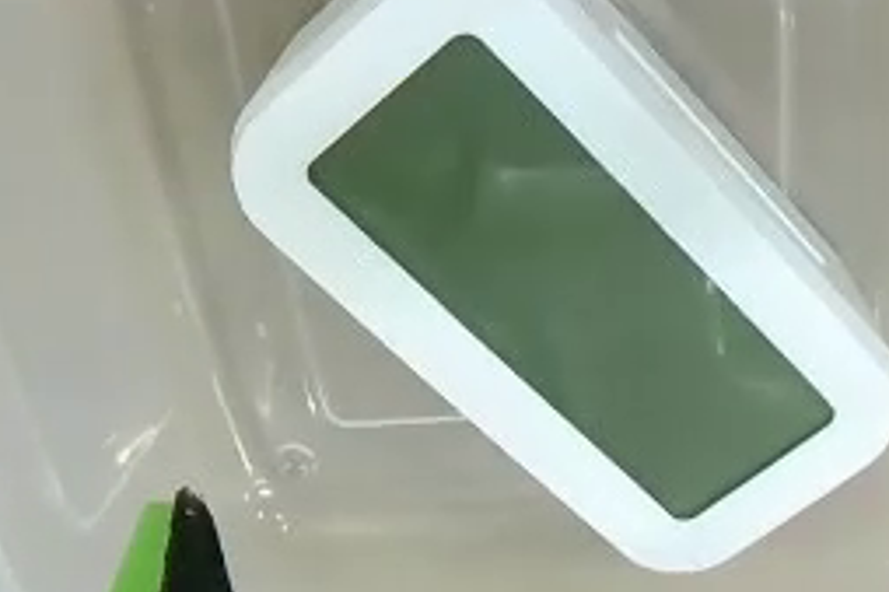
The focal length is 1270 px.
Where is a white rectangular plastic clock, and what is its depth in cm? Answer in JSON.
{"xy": [467, 152], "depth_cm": 22.0}
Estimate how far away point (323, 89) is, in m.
0.22
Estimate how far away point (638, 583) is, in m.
0.32
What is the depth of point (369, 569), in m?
0.32
